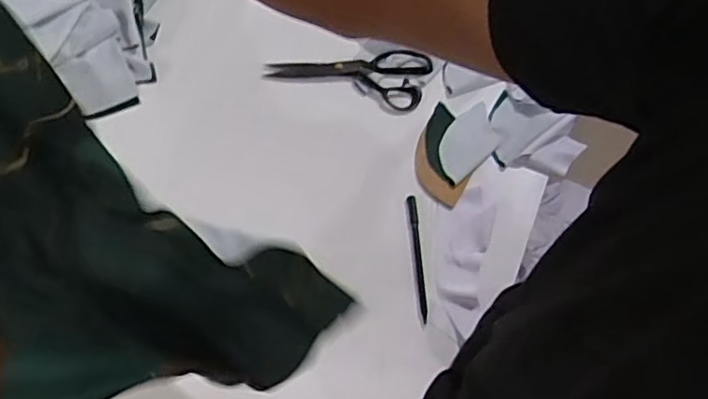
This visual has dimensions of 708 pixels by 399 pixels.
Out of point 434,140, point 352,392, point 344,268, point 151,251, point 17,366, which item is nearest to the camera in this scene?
point 17,366

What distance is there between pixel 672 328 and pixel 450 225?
0.338 metres

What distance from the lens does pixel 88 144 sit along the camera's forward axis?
46.0 centimetres

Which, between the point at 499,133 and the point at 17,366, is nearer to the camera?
the point at 17,366

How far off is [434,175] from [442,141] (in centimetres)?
5.3

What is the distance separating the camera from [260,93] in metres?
0.826

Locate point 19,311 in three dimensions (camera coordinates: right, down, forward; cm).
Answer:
(-23.3, 7.8, 41.9)

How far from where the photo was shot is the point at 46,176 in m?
0.440

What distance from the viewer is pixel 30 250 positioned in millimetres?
434

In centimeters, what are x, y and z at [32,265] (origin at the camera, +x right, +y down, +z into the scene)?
(-23.1, 4.7, 43.3)

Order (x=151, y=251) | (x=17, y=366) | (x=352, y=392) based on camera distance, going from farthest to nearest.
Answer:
1. (x=352, y=392)
2. (x=151, y=251)
3. (x=17, y=366)

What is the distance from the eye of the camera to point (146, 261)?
511 millimetres

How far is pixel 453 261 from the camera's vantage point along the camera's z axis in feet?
2.385

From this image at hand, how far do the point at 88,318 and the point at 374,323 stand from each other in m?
0.325

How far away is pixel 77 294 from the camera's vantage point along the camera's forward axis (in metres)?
0.461

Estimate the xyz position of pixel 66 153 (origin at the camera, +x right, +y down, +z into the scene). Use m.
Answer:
(-0.214, -0.034, 0.450)

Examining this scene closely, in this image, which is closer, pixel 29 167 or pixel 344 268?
pixel 29 167

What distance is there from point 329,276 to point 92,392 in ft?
0.636

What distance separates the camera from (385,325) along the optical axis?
687 millimetres

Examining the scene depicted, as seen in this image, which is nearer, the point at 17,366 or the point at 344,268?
the point at 17,366

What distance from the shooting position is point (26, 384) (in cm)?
41.0

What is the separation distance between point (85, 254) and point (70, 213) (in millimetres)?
34

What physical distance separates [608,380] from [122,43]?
2.301 feet
